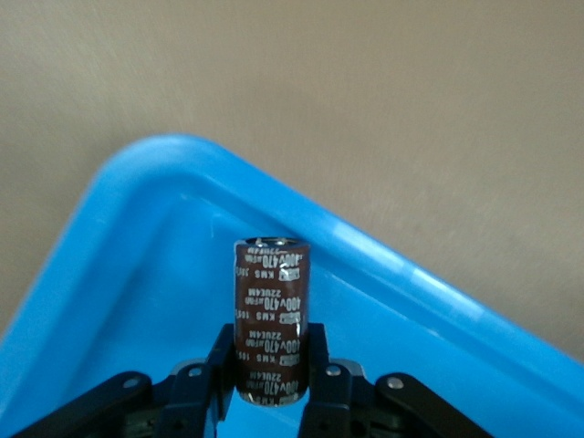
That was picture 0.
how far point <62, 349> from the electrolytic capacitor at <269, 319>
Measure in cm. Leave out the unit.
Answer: 9.4
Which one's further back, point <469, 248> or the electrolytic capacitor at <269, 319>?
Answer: point <469, 248>
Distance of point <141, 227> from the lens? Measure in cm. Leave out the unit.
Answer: 15.5
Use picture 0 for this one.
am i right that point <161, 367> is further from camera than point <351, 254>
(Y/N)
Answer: Y
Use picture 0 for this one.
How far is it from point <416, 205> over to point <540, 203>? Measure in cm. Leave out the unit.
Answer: 6.5
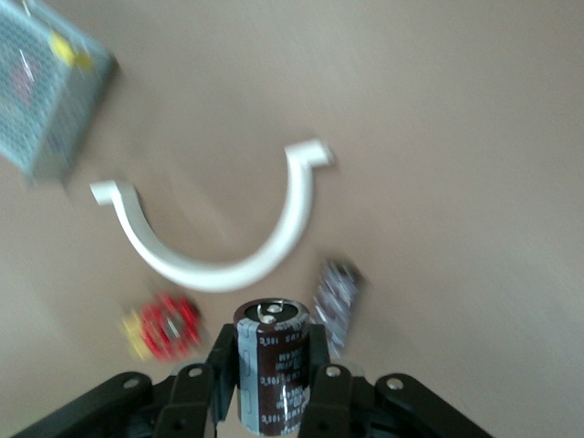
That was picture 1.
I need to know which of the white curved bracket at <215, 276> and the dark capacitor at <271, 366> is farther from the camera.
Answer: white curved bracket
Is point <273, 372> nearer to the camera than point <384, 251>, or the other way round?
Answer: point <273, 372>
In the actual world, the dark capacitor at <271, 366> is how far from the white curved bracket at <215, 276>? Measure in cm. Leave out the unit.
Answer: 16.0
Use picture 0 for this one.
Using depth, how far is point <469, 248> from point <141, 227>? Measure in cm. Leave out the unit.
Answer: 15.7
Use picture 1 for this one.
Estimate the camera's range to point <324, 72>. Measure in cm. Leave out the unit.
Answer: 25.1
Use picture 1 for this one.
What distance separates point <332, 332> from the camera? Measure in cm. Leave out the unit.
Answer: 25.5
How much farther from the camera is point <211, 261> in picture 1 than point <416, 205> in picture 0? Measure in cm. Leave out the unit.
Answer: 13.0
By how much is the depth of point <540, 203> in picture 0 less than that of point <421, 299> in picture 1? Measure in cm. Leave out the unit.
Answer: 8.5
